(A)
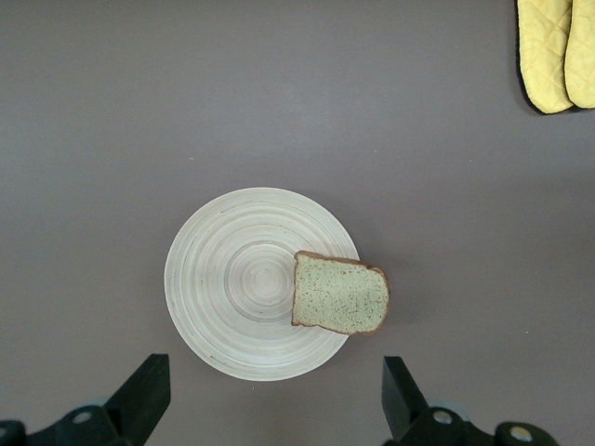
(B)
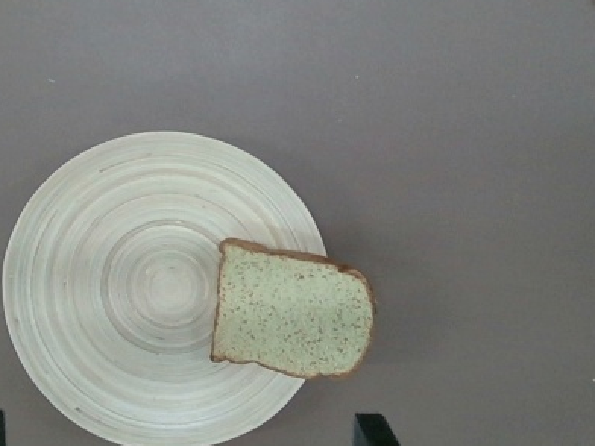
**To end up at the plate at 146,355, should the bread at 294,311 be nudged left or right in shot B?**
left

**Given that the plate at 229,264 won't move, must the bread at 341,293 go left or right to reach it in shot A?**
left

